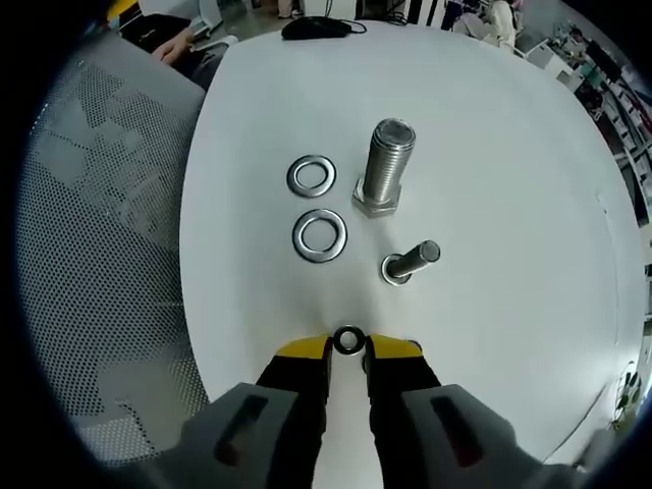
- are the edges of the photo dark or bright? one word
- dark
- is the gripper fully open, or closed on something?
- closed on a small ring
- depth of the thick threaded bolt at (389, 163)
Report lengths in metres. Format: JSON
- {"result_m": 0.092}
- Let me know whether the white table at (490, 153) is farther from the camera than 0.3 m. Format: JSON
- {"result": false}
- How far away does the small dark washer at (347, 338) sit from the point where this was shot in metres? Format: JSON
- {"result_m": 0.124}
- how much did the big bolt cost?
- can't tell from the photo
